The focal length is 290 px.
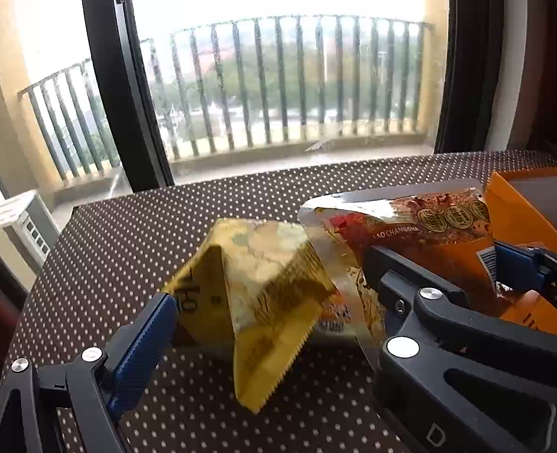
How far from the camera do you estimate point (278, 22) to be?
0.426 meters

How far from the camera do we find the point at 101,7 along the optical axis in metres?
0.287

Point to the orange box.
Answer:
(532, 211)

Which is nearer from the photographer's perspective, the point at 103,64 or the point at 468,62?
the point at 103,64

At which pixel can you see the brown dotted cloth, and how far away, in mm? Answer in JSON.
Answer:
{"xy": [202, 220], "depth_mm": 365}

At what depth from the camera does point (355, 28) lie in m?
0.445

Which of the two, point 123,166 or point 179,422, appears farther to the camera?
point 123,166

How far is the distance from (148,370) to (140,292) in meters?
0.231

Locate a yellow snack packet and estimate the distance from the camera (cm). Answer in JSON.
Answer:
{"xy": [263, 285], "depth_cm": 15.5}

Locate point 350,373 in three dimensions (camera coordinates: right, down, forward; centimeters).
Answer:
(5.6, 11.7, 20.1)

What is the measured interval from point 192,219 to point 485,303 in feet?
1.117

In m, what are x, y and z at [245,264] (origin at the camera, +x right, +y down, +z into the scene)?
(-0.019, 0.022, 0.165)

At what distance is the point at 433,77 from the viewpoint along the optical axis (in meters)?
0.523

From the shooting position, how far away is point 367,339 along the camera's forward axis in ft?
0.383

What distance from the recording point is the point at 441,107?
1.860ft

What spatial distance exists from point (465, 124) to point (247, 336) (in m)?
0.667

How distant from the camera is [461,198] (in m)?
0.119

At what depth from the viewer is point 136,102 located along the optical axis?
0.421 metres

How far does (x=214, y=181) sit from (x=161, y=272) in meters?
0.182

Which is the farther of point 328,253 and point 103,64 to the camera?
point 103,64
